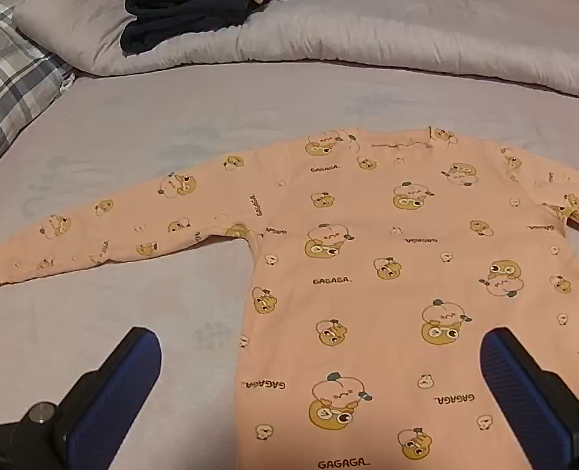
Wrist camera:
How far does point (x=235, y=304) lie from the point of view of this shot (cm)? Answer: 33.1 cm
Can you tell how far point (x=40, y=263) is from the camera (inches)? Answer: 14.5 in
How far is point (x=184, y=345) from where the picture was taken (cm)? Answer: 30.7 cm
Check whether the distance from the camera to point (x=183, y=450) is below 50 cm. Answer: Yes
